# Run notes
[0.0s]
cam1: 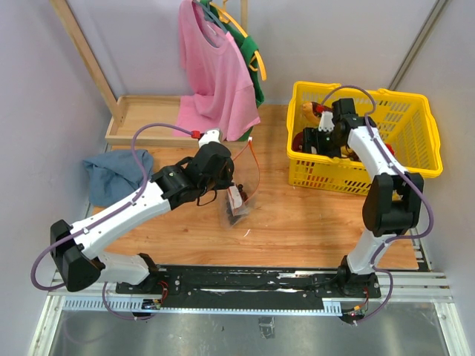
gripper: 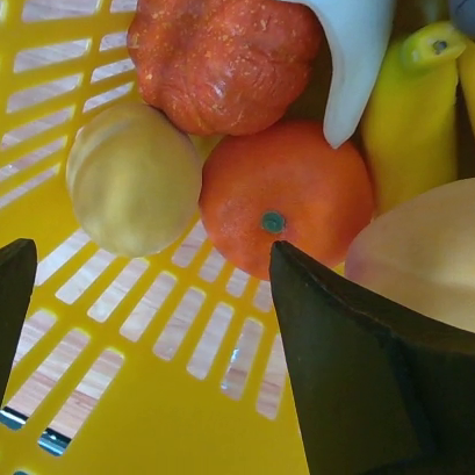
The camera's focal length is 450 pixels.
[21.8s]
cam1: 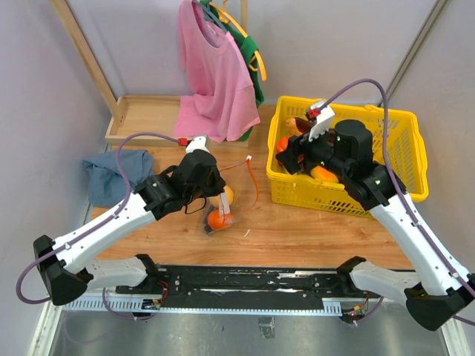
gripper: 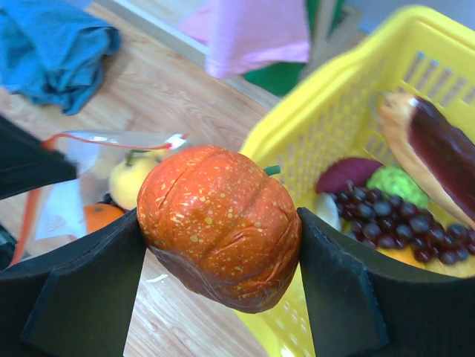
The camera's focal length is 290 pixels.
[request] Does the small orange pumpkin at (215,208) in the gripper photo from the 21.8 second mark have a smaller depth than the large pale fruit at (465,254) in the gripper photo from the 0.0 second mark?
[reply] Yes
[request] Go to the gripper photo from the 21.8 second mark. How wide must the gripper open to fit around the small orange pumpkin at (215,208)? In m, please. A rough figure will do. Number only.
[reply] 0.08
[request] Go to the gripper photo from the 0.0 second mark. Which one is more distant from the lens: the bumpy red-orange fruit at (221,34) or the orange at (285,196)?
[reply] orange
